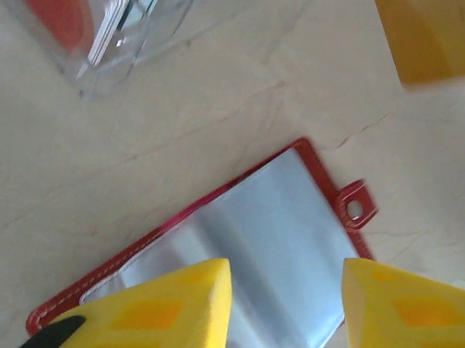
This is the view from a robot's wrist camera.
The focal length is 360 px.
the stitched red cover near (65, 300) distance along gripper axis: 4 centimeters
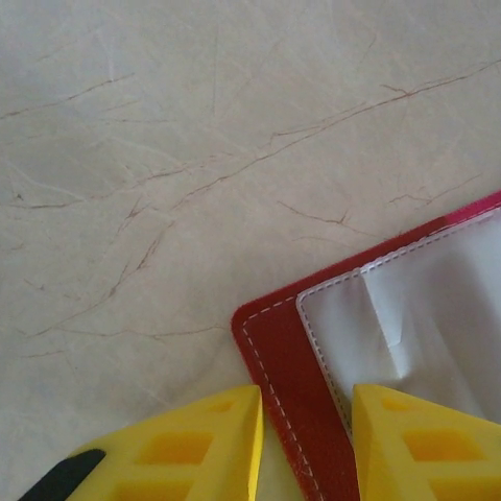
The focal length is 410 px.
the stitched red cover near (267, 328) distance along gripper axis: 1 centimeter
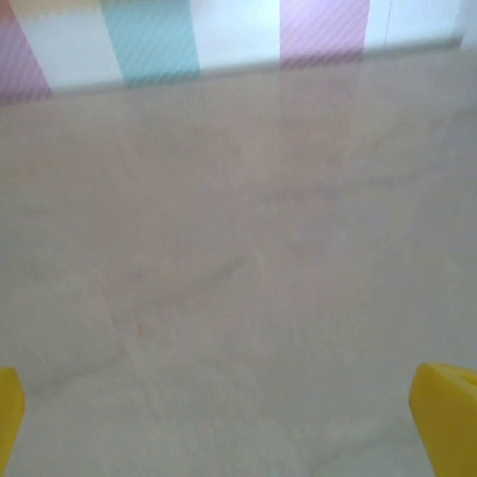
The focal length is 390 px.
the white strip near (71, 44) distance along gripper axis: 39 centimeters
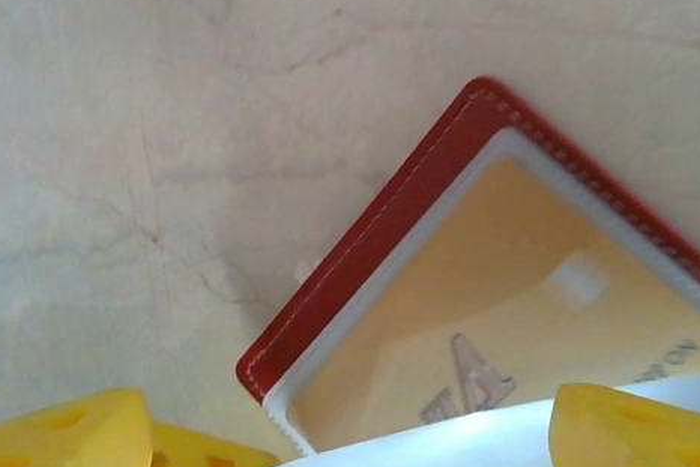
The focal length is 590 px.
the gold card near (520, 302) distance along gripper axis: 4 centimeters
